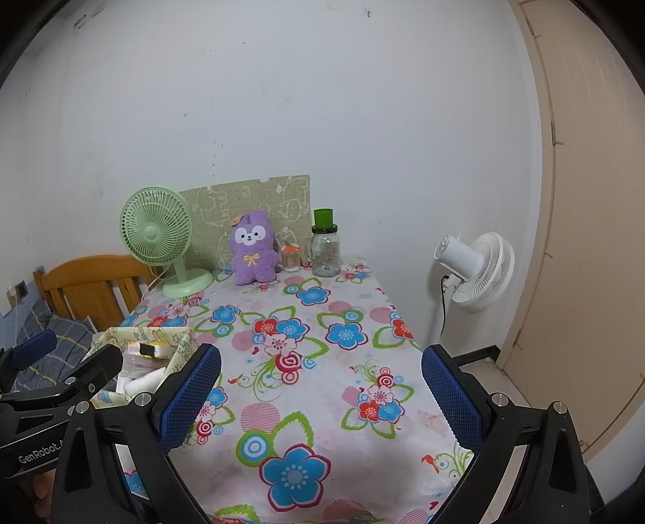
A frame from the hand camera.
Question: If a person looks straight into the lens, is the purple plush toy seen at x=256, y=260 on their right side relative to the green desk fan seen at x=155, y=217?
Answer: no

Question: Quick one: tapping the purple plush toy seen at x=256, y=260 to move it nearer the green desk fan seen at x=155, y=217. left or right side, as seen in the image?
Answer: right

